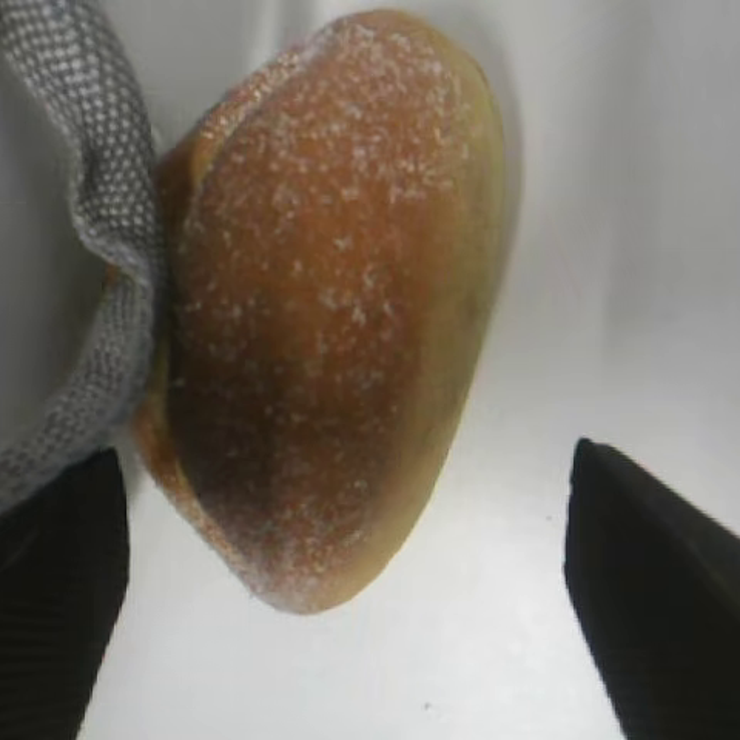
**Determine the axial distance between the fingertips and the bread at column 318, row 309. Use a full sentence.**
Along the tool axis, the bread at column 318, row 309 sits beyond the tool tip by 15 mm.

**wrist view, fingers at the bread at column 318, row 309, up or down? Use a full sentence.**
For pointing at the bread at column 318, row 309, the required shift in the wrist image is up.

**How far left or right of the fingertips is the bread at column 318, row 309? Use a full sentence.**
Taken left-right from the claw, the bread at column 318, row 309 is located 4 mm to the left.

